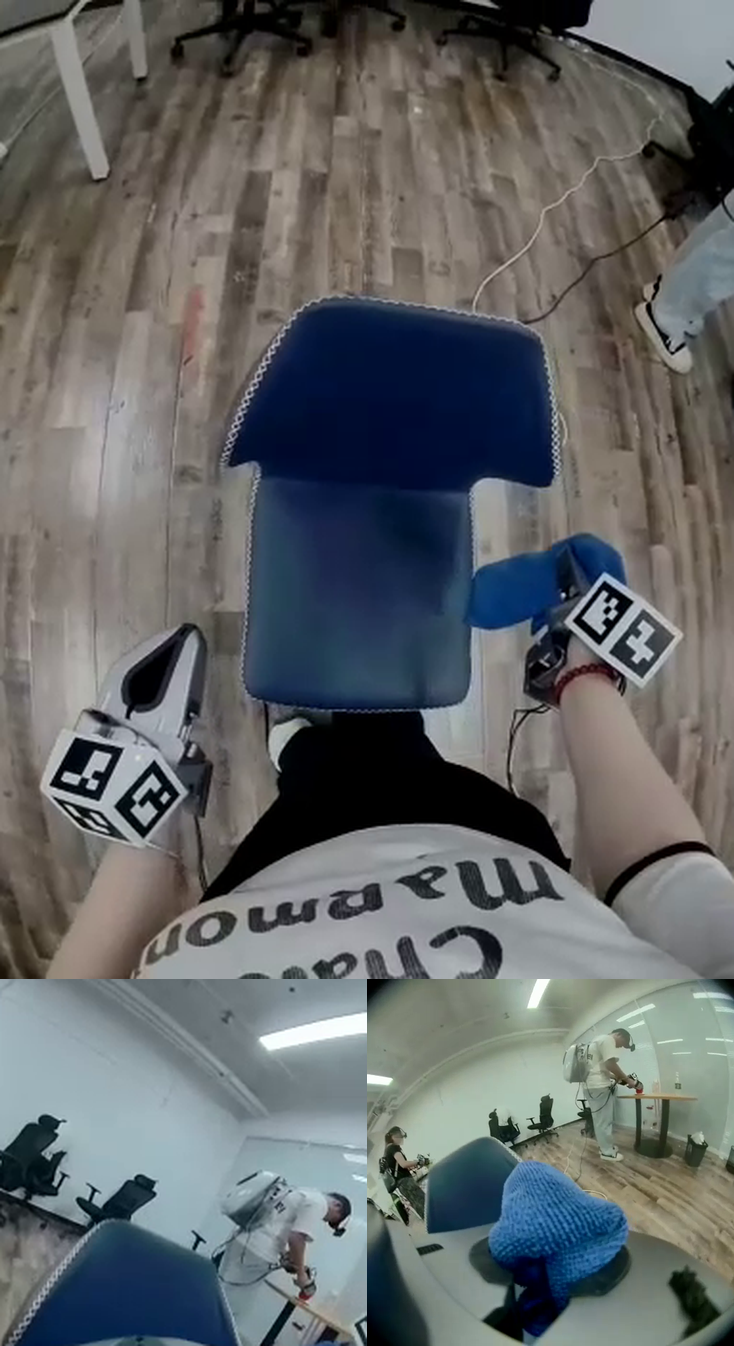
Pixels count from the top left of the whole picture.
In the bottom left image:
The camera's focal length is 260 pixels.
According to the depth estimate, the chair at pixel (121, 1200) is 10ft from the camera.
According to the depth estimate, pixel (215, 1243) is 12ft from the camera.
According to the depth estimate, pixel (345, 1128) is 10ft from the camera.
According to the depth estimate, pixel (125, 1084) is 11ft from the camera.
